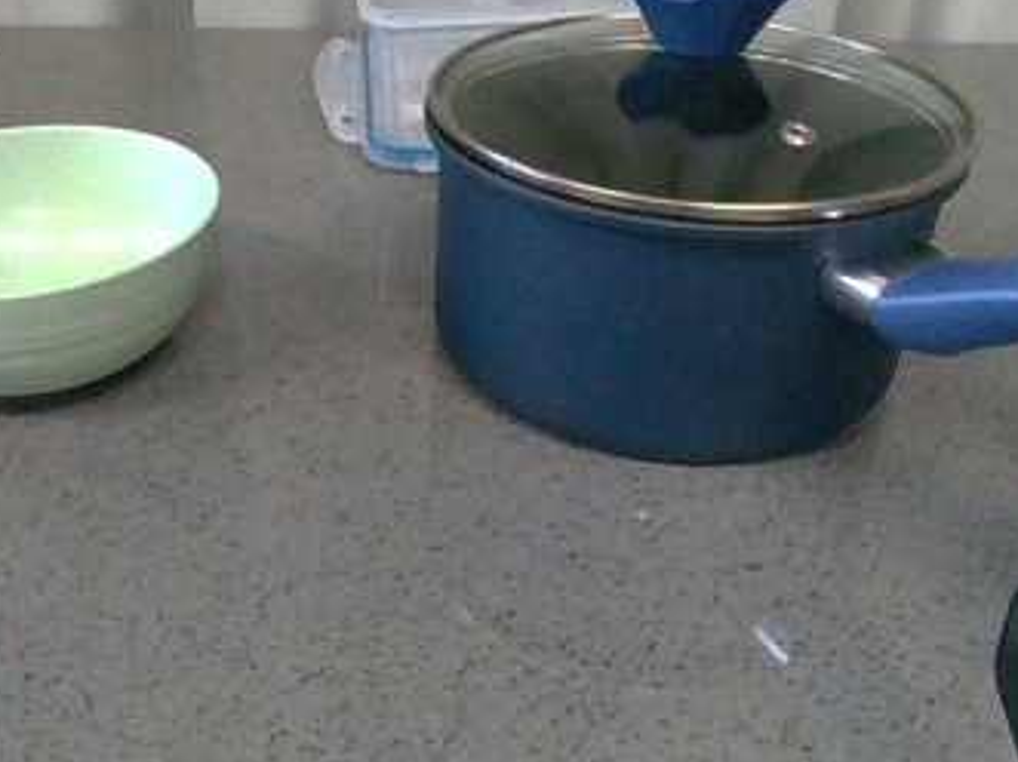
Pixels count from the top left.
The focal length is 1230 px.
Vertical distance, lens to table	22cm
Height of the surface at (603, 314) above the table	5cm
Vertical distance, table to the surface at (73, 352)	3cm
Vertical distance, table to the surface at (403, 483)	0cm
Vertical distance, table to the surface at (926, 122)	9cm
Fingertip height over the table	15cm
